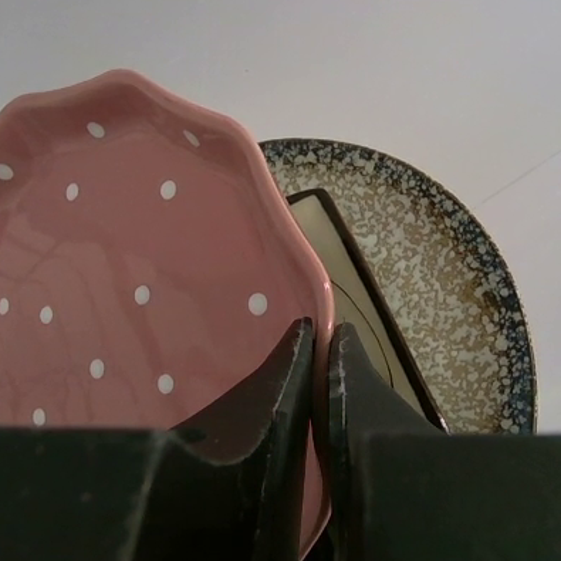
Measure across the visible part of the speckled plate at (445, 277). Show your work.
Actual size ≈ 18.1 cm
Edges: (335, 142), (534, 424)
Apparent size = √((534 − 335)² + (424 − 142)²) = 345 px
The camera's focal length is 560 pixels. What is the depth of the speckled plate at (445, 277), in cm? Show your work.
Distance from the camera = focal length × actual size / apparent size = 560 × 18.1 / 345 = 29.4 cm
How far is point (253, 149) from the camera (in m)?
0.151
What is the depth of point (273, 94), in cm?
41.5
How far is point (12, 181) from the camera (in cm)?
20.2
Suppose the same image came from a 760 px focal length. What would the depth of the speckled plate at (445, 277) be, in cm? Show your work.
Distance from the camera = focal length × actual size / apparent size = 760 × 18.1 / 345 = 39.9 cm
